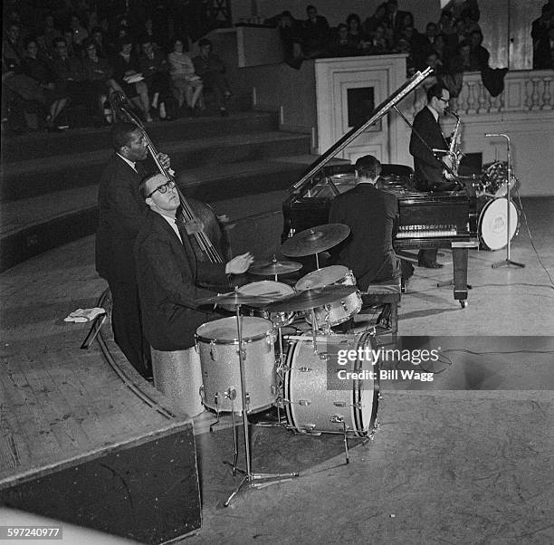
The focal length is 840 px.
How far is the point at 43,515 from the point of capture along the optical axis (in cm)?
331

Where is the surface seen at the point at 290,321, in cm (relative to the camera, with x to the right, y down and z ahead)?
(7, 28, 473)

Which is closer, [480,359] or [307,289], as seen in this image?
[307,289]

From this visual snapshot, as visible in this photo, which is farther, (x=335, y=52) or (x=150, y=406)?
(x=335, y=52)

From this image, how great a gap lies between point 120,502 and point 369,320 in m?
3.35

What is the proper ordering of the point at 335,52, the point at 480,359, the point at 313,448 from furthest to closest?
the point at 335,52 → the point at 480,359 → the point at 313,448

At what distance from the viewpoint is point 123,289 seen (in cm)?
538

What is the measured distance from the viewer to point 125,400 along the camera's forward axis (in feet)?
12.8

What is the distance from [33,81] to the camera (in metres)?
9.31

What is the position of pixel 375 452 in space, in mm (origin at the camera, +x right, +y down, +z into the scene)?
(515, 941, 4402)

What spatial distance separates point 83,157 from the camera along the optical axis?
346 inches

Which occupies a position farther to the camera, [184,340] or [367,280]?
[367,280]

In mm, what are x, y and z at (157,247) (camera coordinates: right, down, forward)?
(-643, -134, 4539)

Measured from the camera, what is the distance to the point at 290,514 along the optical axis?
12.6 feet

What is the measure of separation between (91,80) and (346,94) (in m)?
3.40

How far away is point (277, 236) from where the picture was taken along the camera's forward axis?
26.4 feet

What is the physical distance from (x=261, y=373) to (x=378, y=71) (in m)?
7.95

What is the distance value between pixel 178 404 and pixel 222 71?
743cm

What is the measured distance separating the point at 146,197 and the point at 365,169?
1834 millimetres

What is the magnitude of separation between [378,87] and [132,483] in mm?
8761

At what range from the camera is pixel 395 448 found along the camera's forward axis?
4.43m

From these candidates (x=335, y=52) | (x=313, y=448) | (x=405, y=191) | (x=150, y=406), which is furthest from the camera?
(x=335, y=52)

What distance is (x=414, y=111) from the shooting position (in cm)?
1155
